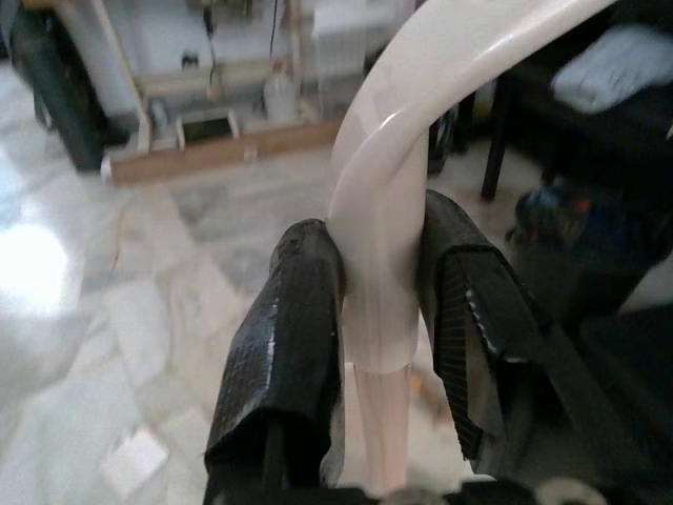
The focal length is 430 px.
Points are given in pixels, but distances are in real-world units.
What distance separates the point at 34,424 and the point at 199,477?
0.41m

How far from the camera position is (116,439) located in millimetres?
900

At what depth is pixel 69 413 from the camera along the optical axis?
37.45 inches

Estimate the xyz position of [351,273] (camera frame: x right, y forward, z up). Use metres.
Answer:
(0.003, 0.089, -0.006)

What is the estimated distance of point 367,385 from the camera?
0.406 feet

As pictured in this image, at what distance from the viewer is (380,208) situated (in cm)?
7.6

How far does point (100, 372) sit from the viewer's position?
1032 millimetres

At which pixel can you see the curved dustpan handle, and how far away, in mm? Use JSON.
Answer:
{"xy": [393, 201], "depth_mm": 76}

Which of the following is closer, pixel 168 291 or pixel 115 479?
pixel 115 479

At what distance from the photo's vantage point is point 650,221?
3.018 ft

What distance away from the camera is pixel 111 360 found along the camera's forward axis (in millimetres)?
1060

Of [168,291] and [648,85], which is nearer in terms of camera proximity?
[648,85]

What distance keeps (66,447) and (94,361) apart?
22.0cm

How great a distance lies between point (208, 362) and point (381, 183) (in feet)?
3.48

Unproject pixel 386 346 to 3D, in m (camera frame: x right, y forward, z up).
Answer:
(0.013, 0.108, -0.025)

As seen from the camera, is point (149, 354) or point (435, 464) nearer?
point (435, 464)

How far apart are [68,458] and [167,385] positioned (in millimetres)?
225

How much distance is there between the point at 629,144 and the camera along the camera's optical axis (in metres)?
0.96
